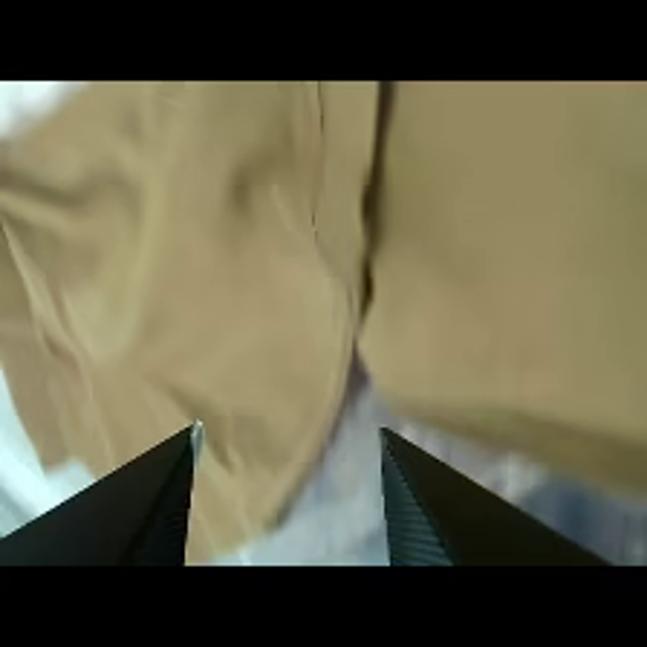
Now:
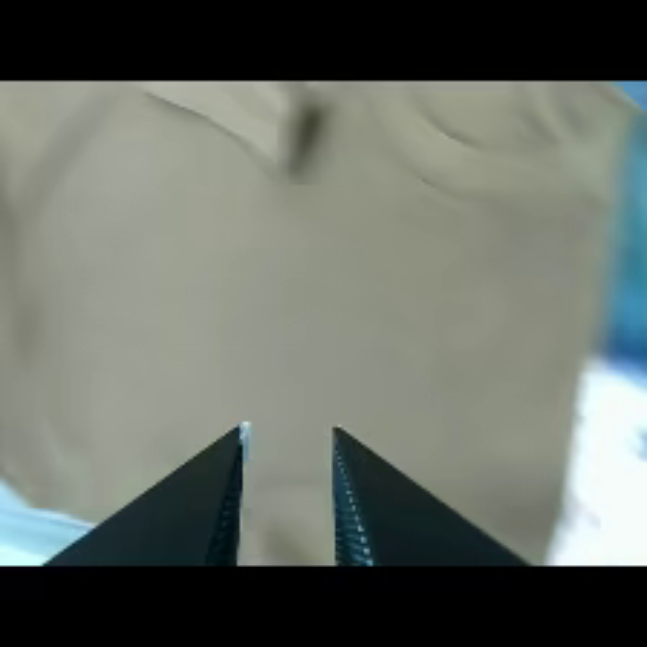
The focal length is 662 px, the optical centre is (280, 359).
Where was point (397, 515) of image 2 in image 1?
on the gripper
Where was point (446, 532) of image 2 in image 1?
on the gripper
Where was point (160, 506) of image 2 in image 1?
on the gripper
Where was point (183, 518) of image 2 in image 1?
on the gripper
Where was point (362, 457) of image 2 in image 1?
on the gripper
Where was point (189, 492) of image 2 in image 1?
on the gripper
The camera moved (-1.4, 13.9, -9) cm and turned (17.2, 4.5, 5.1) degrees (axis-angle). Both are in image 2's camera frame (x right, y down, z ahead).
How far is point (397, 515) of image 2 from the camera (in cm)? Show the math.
Match in image 1: it moves with the camera, so can't triangulate
Estimated depth: about 13.9 cm
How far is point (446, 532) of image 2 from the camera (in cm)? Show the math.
Match in image 1: it moves with the camera, so can't triangulate
Estimated depth: about 13.2 cm
